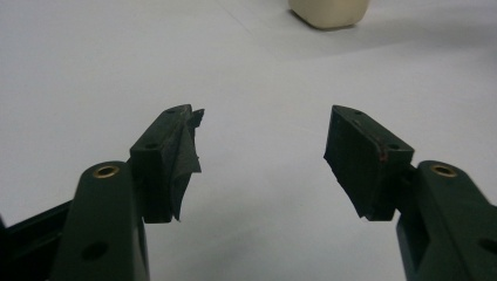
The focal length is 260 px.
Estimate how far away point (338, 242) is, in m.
0.135
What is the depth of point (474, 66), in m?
0.290
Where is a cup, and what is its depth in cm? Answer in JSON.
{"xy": [329, 13], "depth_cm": 29.0}
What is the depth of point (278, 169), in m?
0.164
